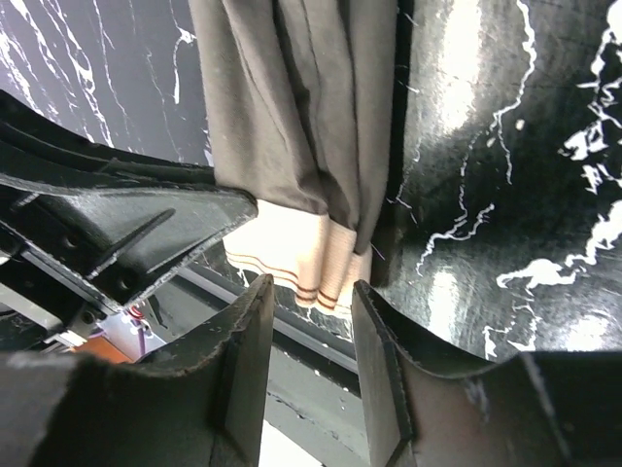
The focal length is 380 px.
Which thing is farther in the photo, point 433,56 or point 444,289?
point 444,289

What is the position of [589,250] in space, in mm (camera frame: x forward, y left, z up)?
(104, -76, -4)

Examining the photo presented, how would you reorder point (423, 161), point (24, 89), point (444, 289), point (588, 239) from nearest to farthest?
point (588, 239)
point (423, 161)
point (444, 289)
point (24, 89)

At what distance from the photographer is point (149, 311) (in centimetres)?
40.4

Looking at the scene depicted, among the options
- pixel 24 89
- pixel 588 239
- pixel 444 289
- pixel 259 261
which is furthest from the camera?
pixel 24 89

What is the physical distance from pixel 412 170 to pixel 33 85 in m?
0.35

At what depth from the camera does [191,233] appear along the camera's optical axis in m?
0.17

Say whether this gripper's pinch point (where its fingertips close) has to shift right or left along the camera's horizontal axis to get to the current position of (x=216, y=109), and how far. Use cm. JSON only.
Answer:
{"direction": "left", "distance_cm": 3.4}

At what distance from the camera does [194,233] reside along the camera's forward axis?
168mm

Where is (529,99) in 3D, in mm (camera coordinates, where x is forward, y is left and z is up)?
(96, -54, 35)

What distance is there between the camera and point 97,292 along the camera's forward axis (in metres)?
0.17

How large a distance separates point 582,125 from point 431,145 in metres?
0.04

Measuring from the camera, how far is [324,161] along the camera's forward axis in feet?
0.43

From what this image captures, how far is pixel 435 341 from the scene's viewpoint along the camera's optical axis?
0.281 feet

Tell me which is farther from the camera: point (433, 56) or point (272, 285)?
point (272, 285)

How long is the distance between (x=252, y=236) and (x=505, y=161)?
0.340 feet

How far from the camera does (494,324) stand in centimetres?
13.7

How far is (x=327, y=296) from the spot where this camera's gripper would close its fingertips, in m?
0.01

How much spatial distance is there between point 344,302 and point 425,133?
7.6 cm

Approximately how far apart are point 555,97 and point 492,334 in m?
0.09

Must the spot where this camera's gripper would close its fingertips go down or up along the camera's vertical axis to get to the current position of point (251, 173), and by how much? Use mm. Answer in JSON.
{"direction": "up", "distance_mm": 45}

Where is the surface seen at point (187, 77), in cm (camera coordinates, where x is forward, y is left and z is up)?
(18.1, 6.1, 7.7)

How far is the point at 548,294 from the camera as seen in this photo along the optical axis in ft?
0.39

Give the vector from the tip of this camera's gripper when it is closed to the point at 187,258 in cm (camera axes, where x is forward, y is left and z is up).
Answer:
(2.6, 5.7, 1.0)

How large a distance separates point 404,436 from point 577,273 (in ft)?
0.26

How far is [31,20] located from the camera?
0.852ft
